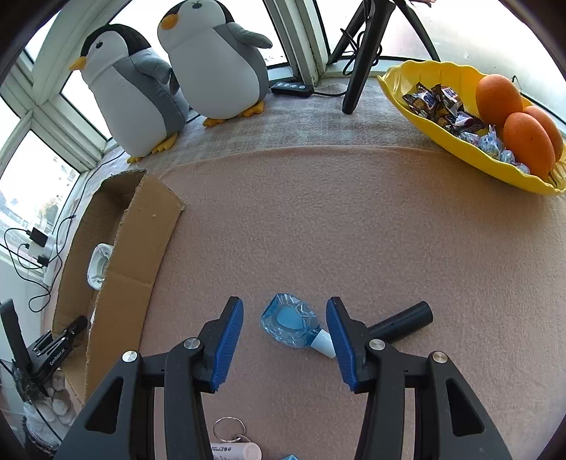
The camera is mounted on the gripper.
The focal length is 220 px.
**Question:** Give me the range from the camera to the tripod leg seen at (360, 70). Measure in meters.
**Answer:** 0.172 m

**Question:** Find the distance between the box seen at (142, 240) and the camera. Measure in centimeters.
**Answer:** 17.6 cm

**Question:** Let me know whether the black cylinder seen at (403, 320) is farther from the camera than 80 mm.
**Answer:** yes

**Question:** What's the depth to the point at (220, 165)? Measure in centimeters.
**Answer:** 24.0 cm

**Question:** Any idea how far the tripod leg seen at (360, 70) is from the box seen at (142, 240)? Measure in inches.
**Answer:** 11.3 in

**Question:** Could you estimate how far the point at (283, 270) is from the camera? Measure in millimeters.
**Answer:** 167 mm

